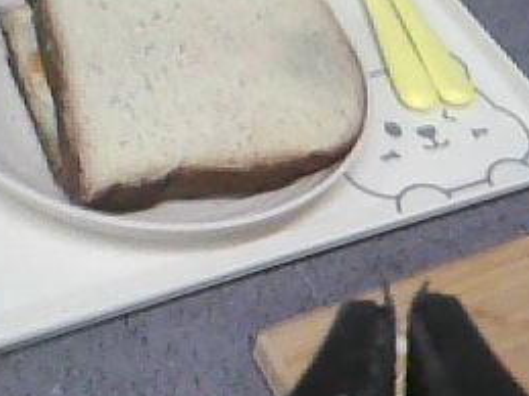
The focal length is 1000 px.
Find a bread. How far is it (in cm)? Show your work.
Location: (195, 82)
Endpoints: (21, 88), (364, 88)
Size in pixels = 364 - 21 = 343 px
Physical size ≈ 14.8 cm
Distance = focal length × physical size / size in pixels = 1000 × 14.8 / 343 = 43.1 cm
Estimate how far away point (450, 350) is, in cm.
10.5
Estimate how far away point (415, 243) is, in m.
0.457
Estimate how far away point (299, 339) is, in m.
0.385
